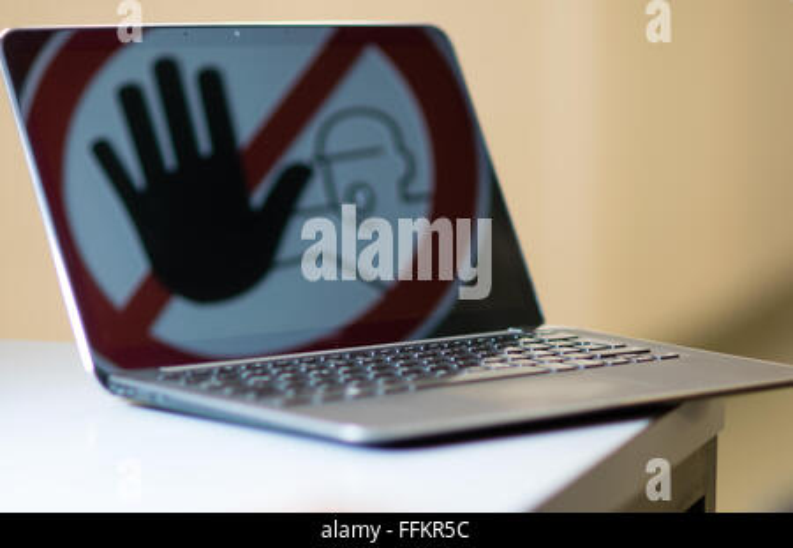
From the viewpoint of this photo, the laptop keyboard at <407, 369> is 0.834 m away.
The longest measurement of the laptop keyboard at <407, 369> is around 0.250 m.
